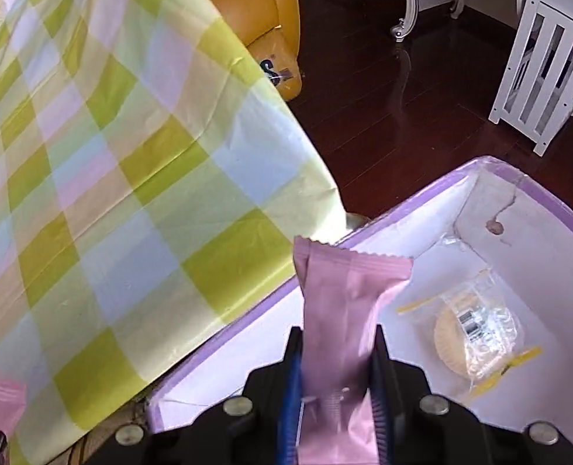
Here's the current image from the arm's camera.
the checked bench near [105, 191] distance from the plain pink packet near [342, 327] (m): 0.213
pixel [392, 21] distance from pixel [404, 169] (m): 0.859
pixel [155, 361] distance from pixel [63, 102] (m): 0.291
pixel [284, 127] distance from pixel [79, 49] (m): 0.283
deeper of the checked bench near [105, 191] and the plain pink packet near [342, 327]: checked bench
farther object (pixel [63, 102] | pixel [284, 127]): pixel [63, 102]
